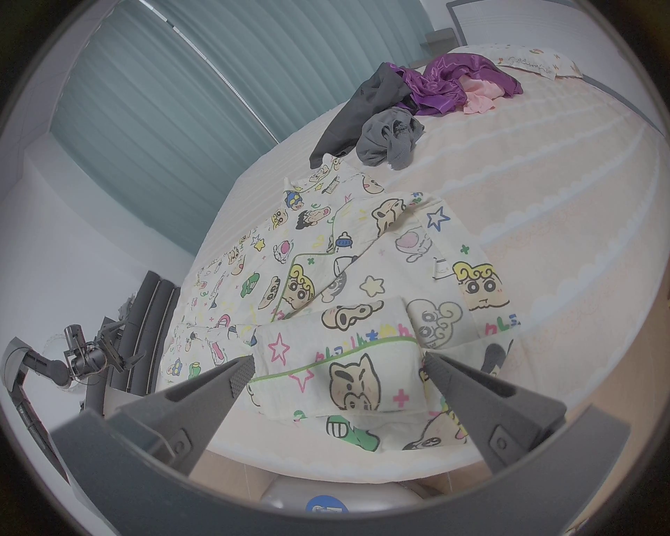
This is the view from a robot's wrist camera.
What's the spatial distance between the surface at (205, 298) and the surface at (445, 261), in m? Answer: 0.453 meters
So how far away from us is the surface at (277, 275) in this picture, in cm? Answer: 25.2 centimeters
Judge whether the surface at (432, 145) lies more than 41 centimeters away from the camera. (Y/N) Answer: N
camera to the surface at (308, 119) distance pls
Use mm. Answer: 1157 millimeters
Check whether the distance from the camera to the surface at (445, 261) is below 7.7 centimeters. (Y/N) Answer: N
